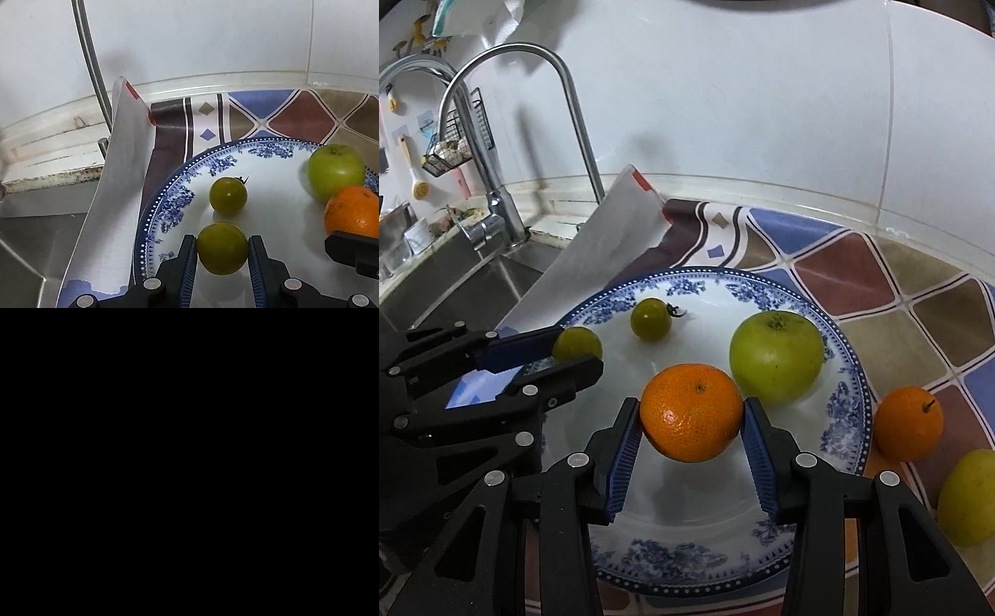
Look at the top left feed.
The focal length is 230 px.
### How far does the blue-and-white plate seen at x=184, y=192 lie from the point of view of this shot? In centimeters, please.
Approximately 18.3 centimeters.

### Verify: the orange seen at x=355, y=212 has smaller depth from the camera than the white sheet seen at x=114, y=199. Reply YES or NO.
YES.

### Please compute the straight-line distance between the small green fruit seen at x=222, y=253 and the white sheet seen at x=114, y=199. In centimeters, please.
Approximately 9.6 centimeters.

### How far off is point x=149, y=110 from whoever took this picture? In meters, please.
Approximately 0.257 meters.

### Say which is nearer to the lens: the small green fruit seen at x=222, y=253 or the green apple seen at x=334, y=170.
The small green fruit.

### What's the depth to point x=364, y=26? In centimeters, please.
Approximately 19.7 centimeters.

